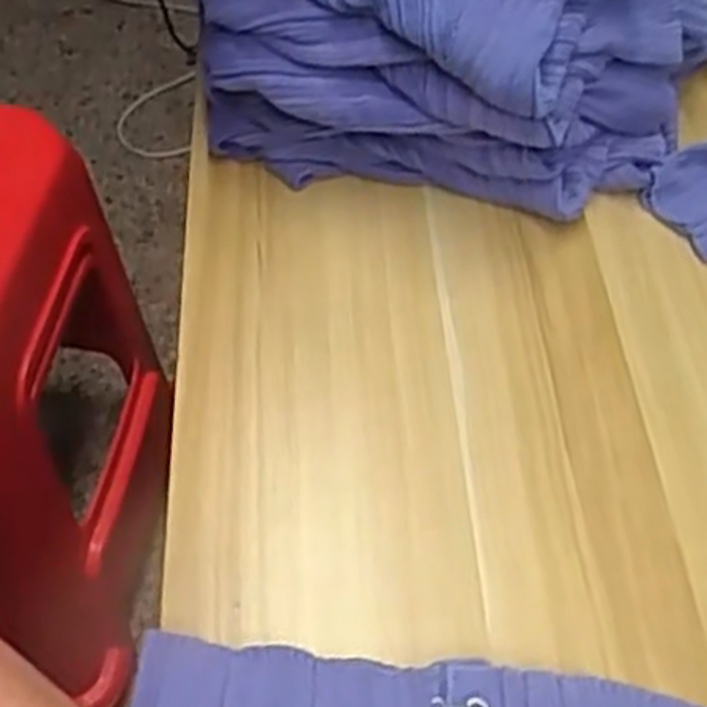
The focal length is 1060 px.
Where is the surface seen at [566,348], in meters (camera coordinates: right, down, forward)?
(0.108, -0.003, 0.546)

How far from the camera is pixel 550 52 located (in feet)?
1.749

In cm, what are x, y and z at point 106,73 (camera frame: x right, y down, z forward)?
(-40.4, -45.7, 169.1)

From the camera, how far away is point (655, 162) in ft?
1.989

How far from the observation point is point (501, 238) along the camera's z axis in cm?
59.5

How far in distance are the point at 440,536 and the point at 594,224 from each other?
21.2cm

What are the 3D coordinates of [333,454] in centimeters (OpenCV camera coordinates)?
(-1.0, 4.8, 51.6)

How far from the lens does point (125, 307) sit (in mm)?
1065

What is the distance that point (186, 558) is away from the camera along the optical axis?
0.480 meters

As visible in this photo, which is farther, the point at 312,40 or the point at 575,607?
the point at 312,40

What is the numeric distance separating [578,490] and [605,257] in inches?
5.75

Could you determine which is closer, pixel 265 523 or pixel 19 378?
pixel 265 523

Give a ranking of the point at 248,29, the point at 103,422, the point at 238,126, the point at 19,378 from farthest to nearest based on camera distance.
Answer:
the point at 103,422
the point at 19,378
the point at 238,126
the point at 248,29

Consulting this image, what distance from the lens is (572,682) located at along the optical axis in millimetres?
440

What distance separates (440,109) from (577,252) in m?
0.112

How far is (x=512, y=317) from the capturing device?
55.5 centimetres

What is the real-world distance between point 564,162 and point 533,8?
0.089 meters

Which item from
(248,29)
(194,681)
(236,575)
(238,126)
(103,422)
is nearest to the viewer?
(194,681)

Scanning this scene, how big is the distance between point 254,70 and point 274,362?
0.500 feet

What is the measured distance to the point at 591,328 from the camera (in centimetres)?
55.4

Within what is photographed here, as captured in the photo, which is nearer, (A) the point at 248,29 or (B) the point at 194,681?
(B) the point at 194,681

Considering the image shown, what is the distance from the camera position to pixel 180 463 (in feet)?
1.666

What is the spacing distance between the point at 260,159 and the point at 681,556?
306 mm
